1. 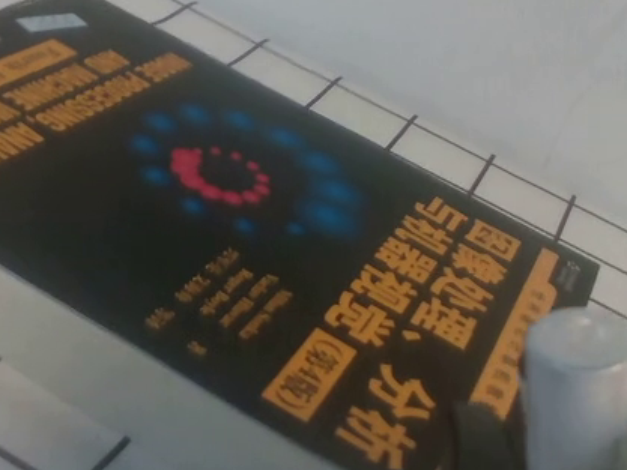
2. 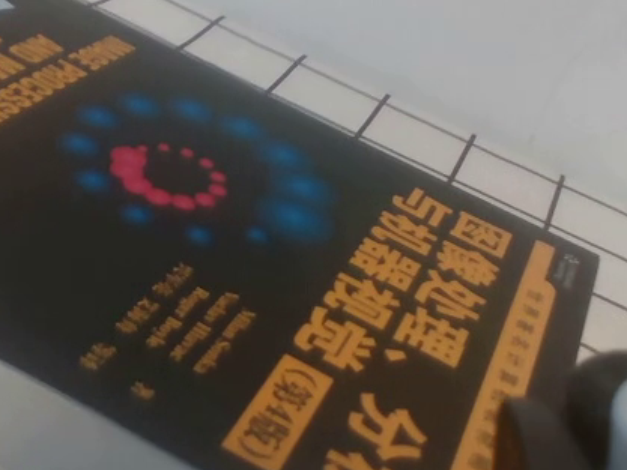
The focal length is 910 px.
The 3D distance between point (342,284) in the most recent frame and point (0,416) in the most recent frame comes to 4 inches.
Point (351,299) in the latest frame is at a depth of 11 inches.
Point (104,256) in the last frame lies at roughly 10 inches from the camera.
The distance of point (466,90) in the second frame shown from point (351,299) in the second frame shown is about 9 inches.
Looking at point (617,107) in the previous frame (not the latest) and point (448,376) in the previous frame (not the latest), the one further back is point (617,107) in the previous frame (not the latest).
